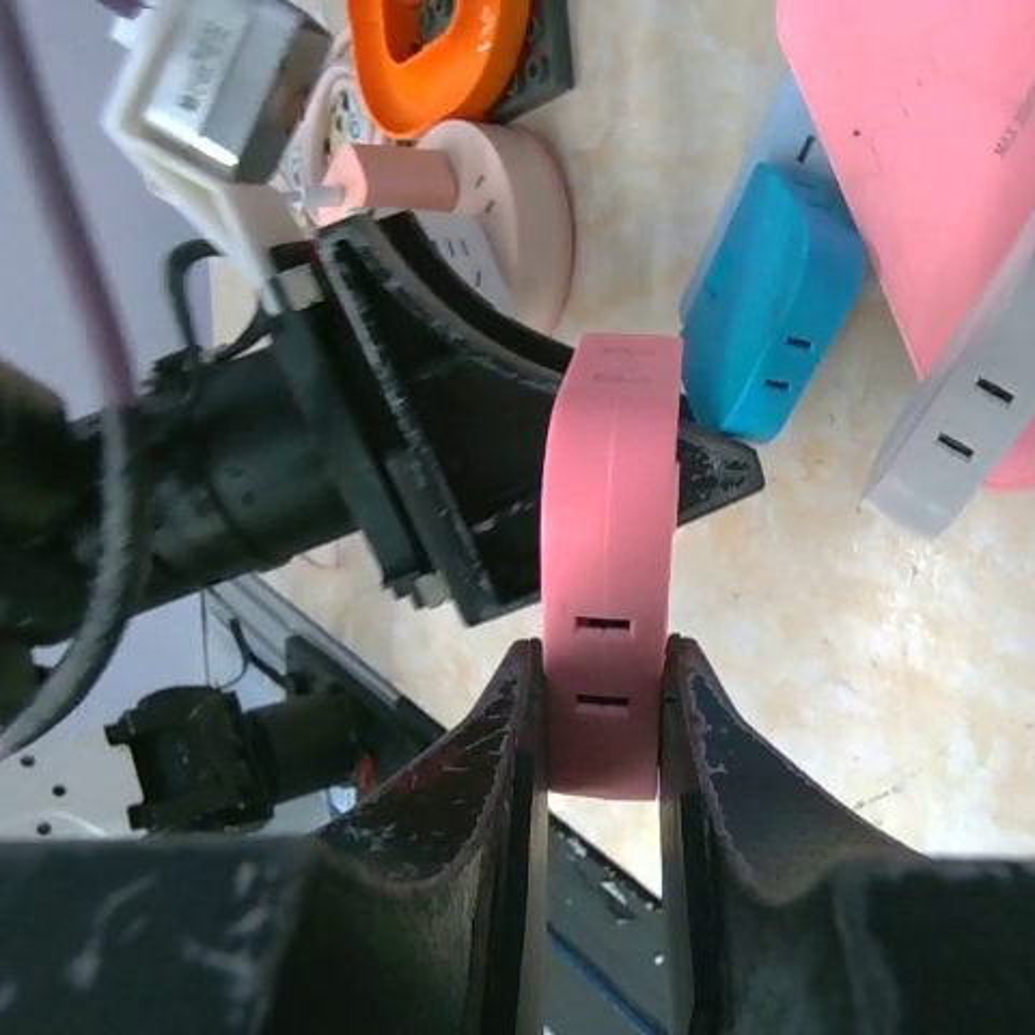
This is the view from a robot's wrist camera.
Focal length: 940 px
From the camera's angle, does the white power strip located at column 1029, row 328 head right if it's pushed away from the pink adapter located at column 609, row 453?
yes
To keep a tool well away from the white power strip, on which side of the pink adapter should it wait, right or left in the image?
left
